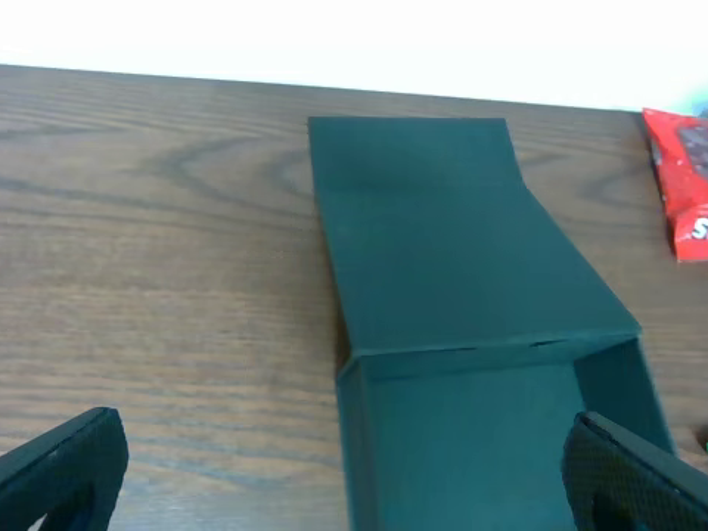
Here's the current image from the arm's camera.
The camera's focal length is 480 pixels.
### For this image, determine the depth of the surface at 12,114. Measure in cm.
39.6 centimeters

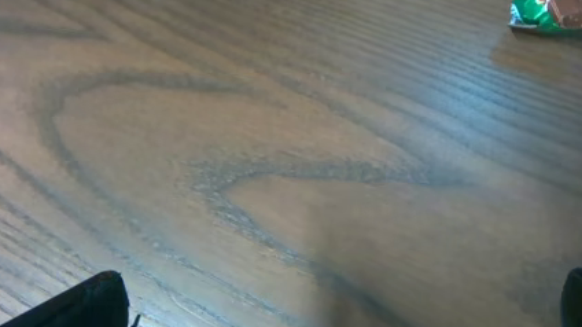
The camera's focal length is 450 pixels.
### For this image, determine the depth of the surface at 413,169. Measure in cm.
18.6 centimeters

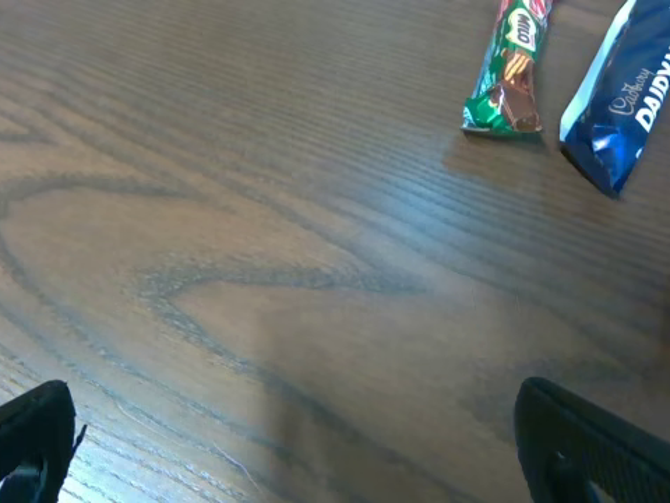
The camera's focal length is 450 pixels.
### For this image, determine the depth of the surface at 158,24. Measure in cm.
25.3 centimeters

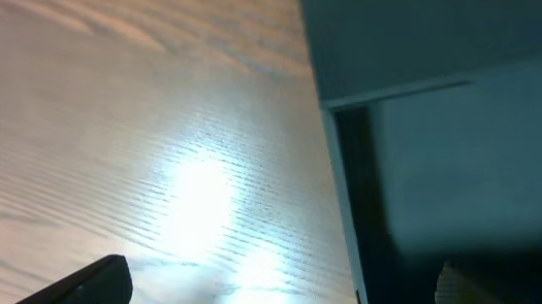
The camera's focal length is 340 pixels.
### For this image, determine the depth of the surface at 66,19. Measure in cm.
26.7 centimeters

